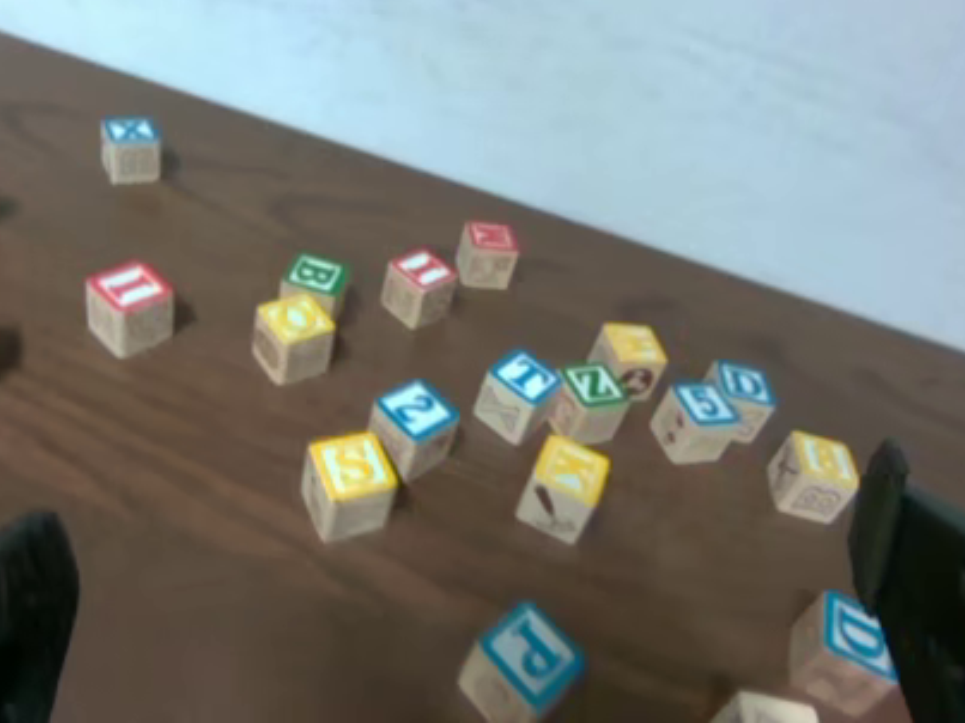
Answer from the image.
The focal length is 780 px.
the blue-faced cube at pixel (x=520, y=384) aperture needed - 1.4 inches
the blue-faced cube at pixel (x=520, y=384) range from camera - 15.3 inches
